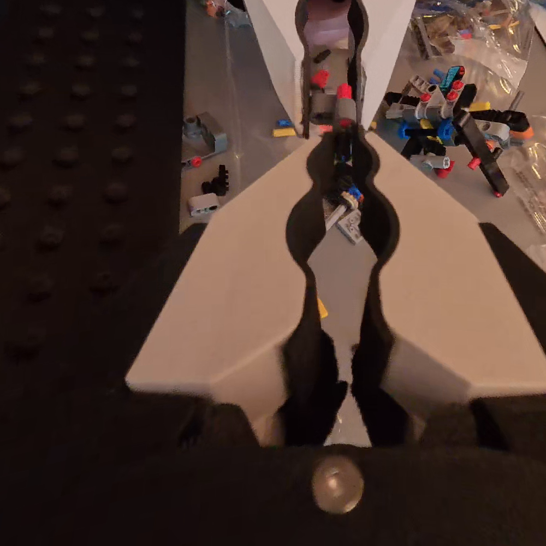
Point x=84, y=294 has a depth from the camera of 200 mm.
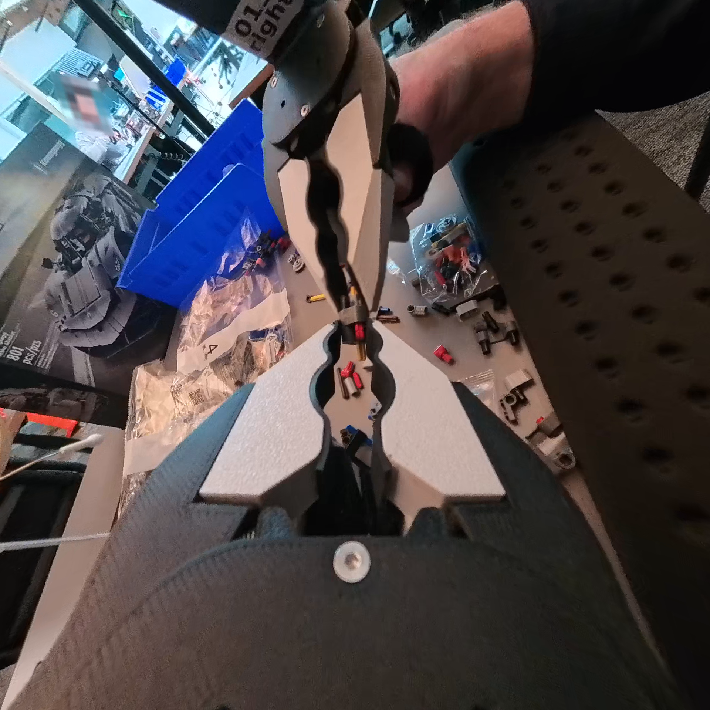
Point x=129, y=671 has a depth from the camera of 39 mm.
